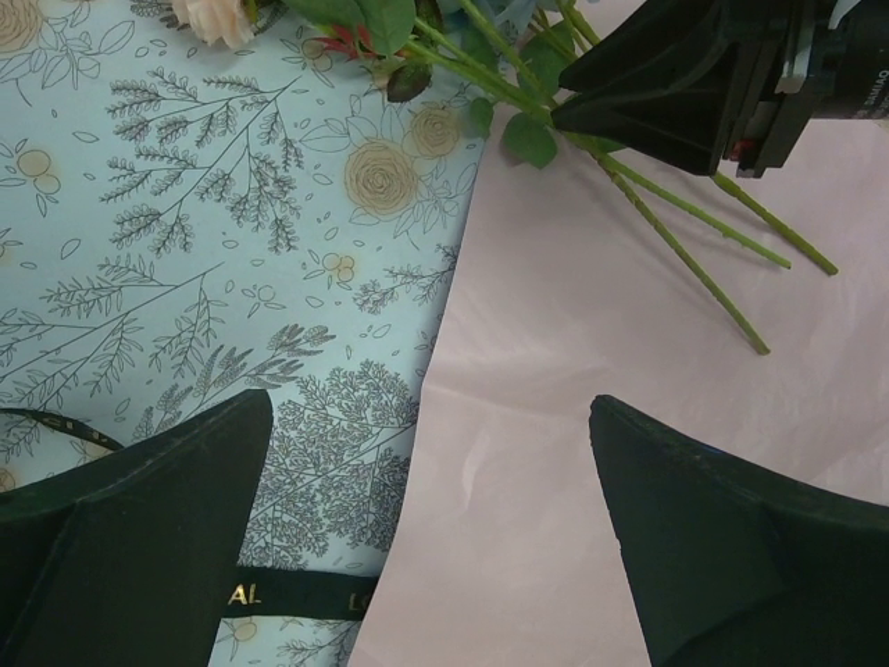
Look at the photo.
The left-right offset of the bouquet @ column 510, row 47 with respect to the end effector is 4.1 cm to the right.
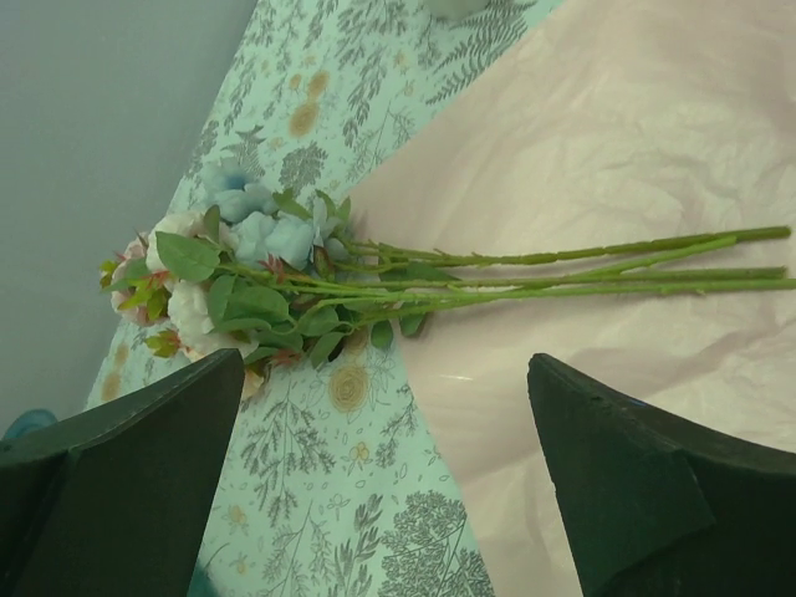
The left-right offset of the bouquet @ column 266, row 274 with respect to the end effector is 9.0 cm to the left.
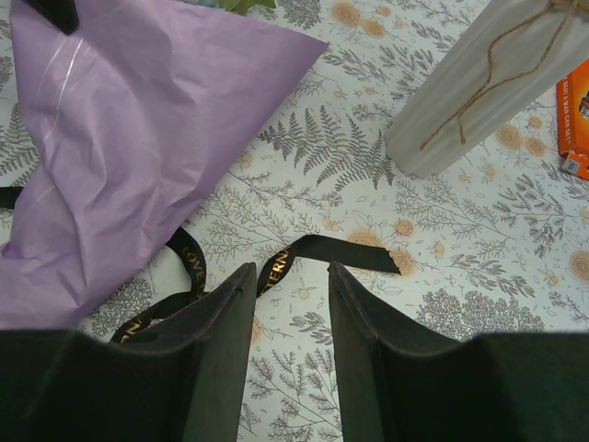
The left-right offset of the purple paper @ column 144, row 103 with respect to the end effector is 11.6 cm to the left.
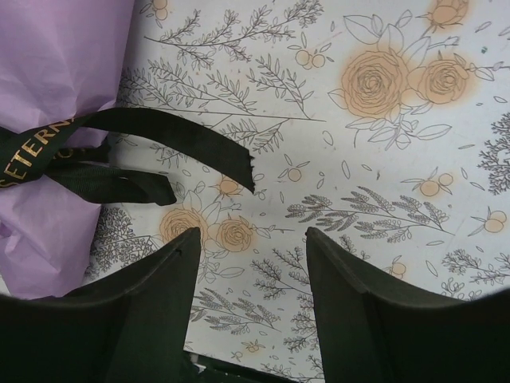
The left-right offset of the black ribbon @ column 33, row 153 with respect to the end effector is 11.8 cm to the left.
